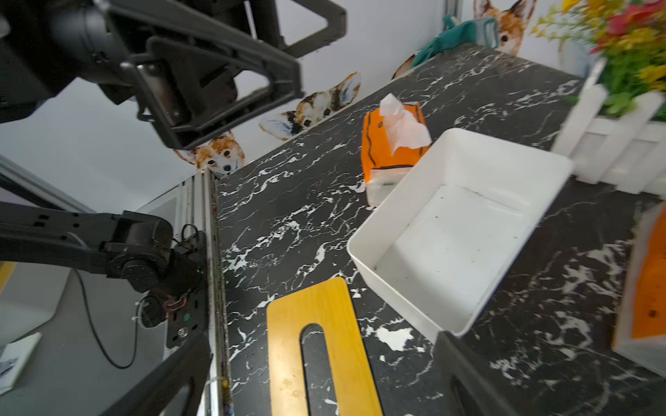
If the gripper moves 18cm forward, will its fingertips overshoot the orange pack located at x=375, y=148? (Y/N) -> N
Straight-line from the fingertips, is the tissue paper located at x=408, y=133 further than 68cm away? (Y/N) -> N
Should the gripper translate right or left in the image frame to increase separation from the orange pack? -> left
